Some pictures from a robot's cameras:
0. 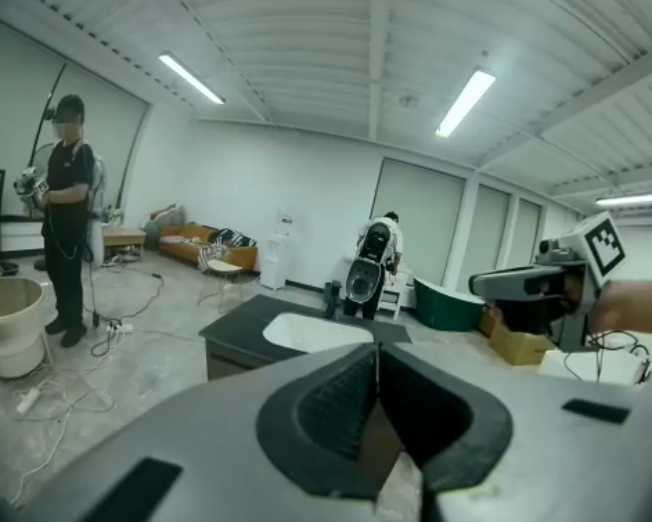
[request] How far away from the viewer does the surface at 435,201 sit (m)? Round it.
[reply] 3.2 m
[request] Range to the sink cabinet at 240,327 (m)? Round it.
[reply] 0.8 m
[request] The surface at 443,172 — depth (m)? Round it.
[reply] 3.1 m
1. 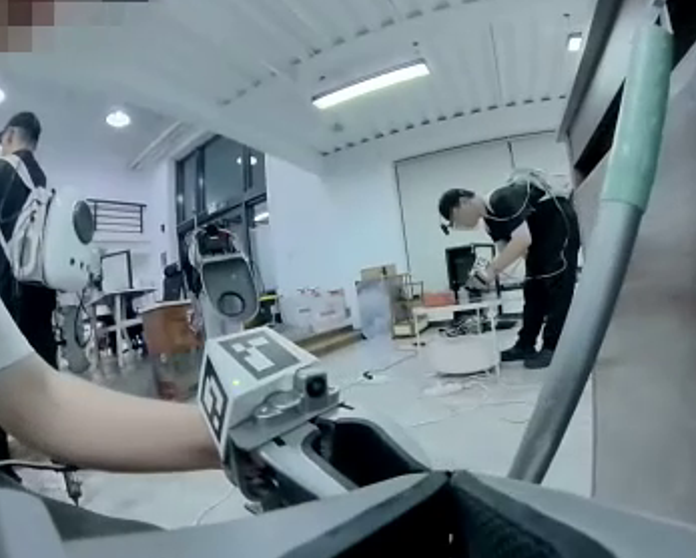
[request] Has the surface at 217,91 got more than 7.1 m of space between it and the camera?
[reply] no
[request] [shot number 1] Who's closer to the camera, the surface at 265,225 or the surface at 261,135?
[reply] the surface at 261,135
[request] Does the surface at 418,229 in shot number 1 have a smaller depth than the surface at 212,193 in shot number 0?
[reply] no
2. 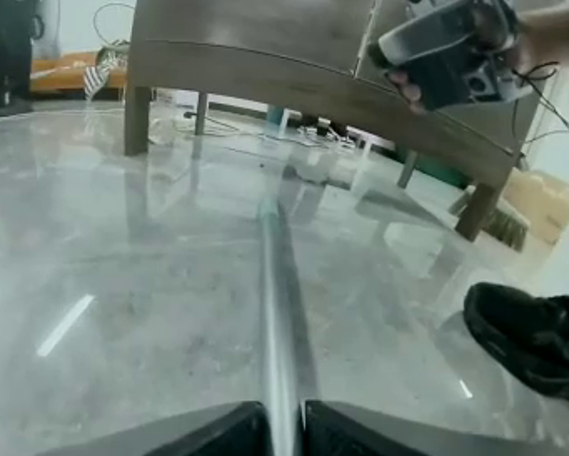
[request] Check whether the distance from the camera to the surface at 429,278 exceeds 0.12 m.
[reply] yes
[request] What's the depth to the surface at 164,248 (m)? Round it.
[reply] 0.2 m
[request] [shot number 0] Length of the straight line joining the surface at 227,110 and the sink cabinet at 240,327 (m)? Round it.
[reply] 4.4 m
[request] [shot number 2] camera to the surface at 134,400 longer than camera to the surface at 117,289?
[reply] no
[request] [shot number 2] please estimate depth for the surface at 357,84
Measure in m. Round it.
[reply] 0.4 m
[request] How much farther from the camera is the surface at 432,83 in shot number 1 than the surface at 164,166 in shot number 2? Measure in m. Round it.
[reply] 2.9 m
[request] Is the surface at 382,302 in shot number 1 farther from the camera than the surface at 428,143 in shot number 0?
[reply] yes
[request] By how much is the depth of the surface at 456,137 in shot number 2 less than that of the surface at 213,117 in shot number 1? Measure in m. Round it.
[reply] 2.9 m
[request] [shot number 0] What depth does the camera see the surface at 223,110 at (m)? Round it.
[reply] 3.5 m
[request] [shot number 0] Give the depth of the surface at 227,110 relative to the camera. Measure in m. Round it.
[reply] 3.5 m
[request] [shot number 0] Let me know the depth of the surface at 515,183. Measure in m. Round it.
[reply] 2.6 m
